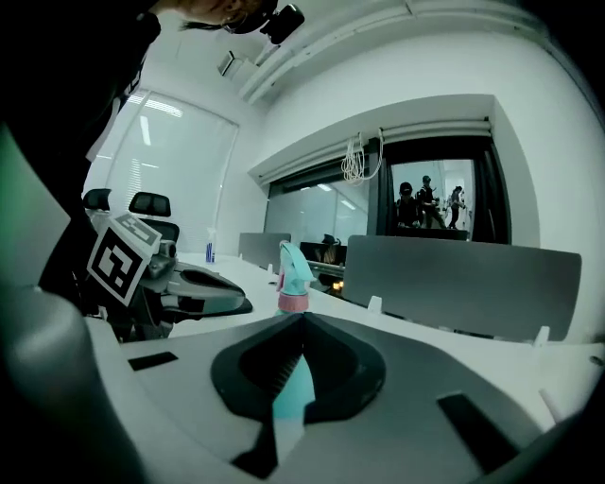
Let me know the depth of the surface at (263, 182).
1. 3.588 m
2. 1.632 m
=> 2
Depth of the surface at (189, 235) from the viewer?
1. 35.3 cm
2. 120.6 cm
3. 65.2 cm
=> 2
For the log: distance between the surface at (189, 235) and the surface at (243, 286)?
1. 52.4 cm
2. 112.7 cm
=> 2
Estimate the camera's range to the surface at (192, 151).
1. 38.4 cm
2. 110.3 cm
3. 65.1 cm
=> 2
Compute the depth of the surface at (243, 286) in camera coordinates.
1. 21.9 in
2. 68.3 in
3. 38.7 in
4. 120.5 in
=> 1
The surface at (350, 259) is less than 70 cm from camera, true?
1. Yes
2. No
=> 1
